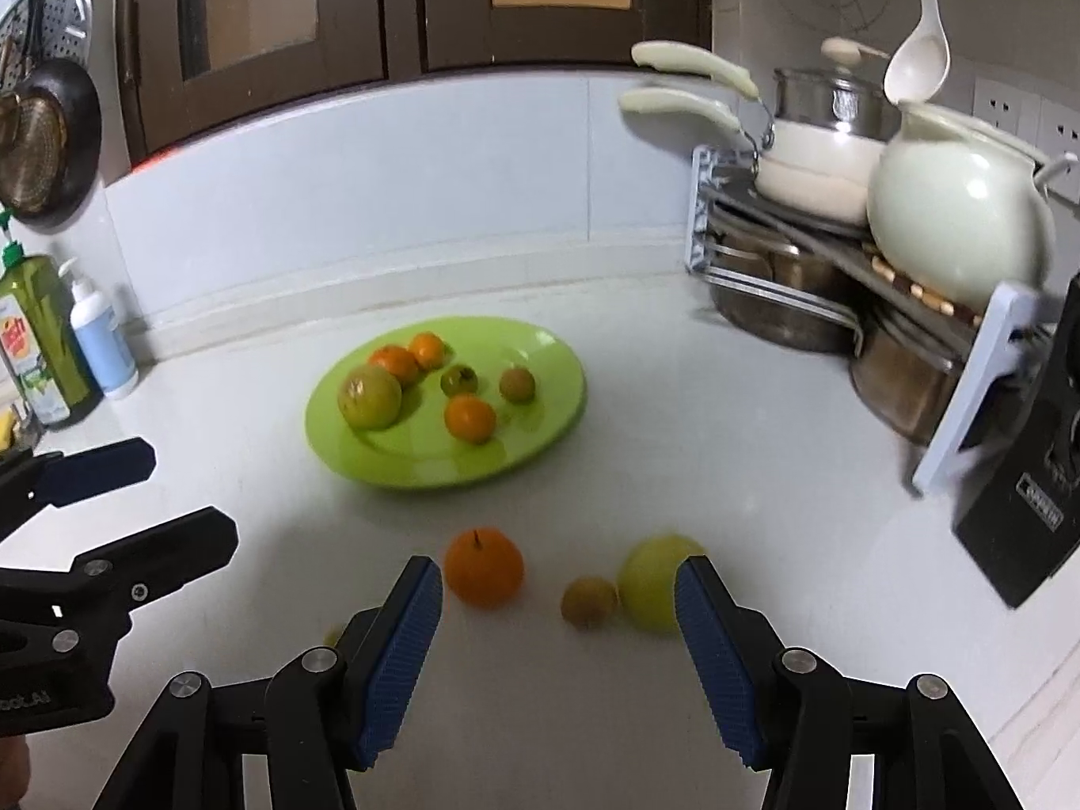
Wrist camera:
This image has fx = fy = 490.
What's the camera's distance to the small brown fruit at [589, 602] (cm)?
~22.3 cm
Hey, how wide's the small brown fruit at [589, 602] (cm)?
~2.8 cm
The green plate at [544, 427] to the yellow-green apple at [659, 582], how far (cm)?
~14.7 cm
